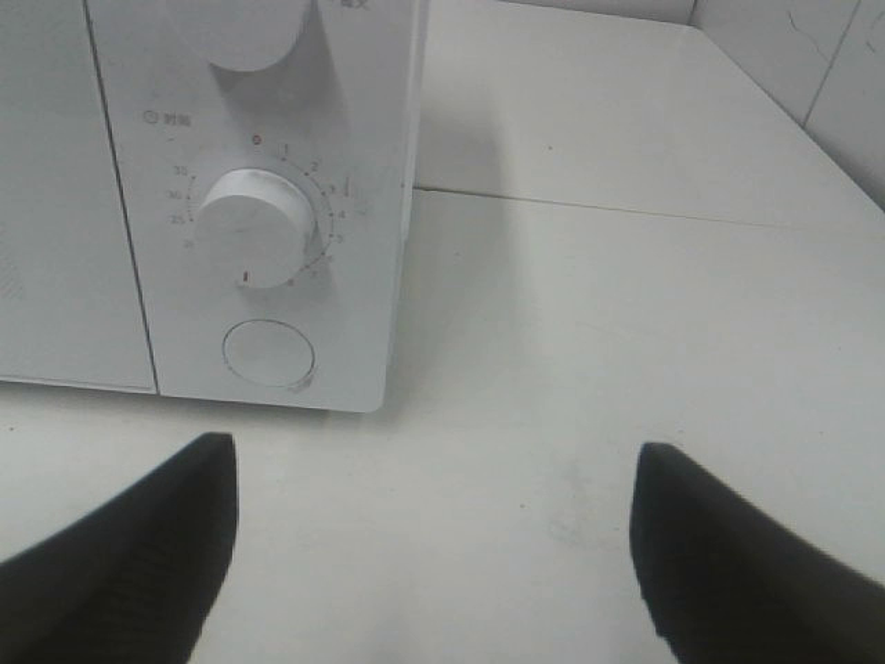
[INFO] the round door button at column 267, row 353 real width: 0.035 metres.
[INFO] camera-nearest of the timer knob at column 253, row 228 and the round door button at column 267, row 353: The timer knob.
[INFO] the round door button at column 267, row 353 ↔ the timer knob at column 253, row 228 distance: 0.066 metres.
